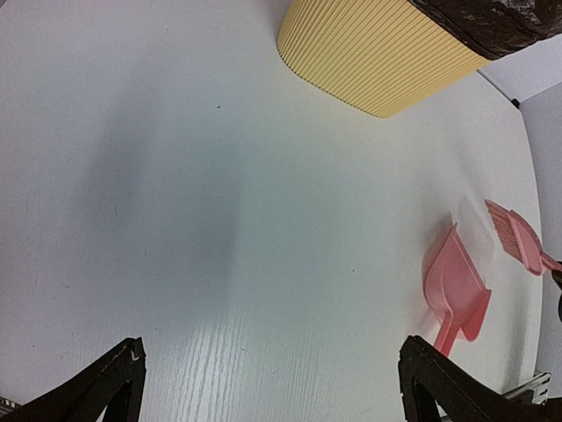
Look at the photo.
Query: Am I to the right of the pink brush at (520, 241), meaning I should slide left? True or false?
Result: false
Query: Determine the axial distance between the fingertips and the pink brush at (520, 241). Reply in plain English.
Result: 199mm more.
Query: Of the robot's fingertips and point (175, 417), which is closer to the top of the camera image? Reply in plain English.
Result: The robot's fingertips are closer to the top edge than point (175, 417).
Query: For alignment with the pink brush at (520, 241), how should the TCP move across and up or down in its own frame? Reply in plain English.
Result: Move 339mm right and 89mm down.
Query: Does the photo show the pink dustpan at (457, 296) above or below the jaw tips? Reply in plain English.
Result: In the photo, the pink dustpan at (457, 296) is above the jaw tips.
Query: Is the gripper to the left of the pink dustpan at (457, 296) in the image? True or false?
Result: true
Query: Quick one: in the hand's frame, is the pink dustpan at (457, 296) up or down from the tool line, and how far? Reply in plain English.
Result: Move 182mm down.
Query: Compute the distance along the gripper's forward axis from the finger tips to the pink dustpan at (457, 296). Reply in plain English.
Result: Approx. 207mm.
